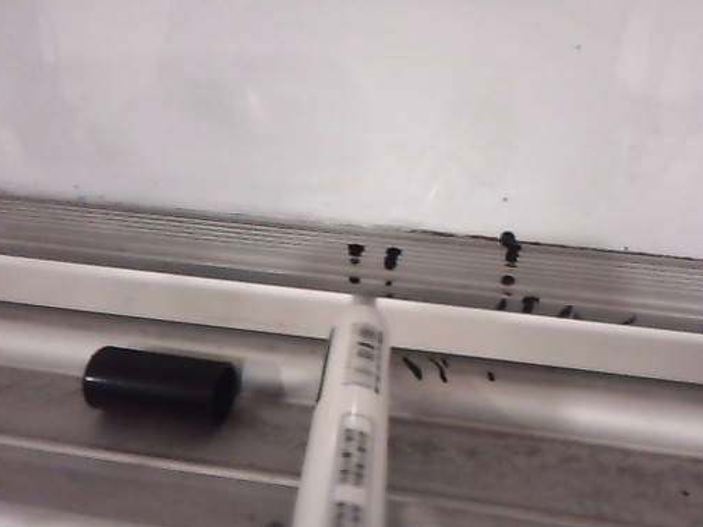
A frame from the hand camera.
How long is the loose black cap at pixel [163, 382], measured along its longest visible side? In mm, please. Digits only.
37
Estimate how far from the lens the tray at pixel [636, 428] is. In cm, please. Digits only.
14.5
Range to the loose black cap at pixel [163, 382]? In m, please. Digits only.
0.146
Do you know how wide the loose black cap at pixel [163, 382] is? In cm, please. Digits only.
1.5
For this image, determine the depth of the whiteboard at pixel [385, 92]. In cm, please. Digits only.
13.1
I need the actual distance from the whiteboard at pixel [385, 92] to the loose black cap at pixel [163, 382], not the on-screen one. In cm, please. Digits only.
8.1
